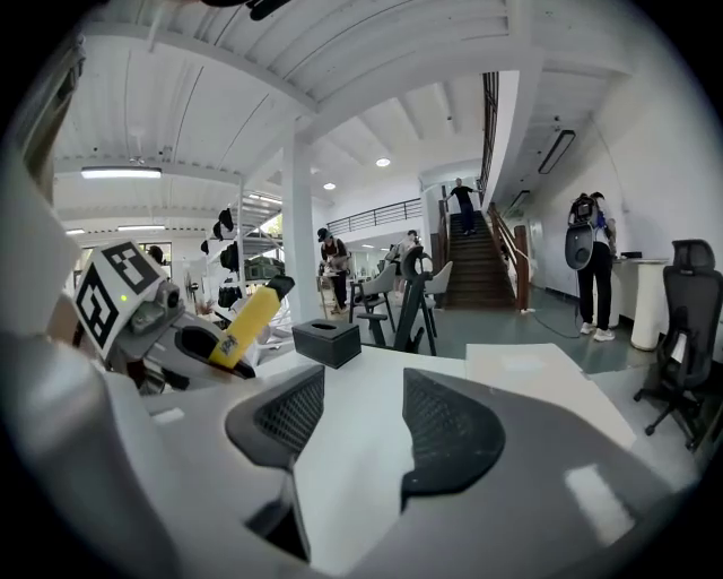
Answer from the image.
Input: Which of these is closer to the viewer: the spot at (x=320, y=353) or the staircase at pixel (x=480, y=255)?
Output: spot at (x=320, y=353)
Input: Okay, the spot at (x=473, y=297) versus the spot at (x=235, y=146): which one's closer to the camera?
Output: spot at (x=235, y=146)
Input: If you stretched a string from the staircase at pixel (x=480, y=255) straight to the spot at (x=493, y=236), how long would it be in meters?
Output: 0.71
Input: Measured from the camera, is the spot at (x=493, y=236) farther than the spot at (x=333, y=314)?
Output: Yes
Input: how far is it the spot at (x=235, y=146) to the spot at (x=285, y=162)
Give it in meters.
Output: 1.00
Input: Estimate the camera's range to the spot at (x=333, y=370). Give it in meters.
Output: 0.43
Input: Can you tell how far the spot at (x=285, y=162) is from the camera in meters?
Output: 1.53
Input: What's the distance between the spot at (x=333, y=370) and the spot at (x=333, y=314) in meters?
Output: 2.58
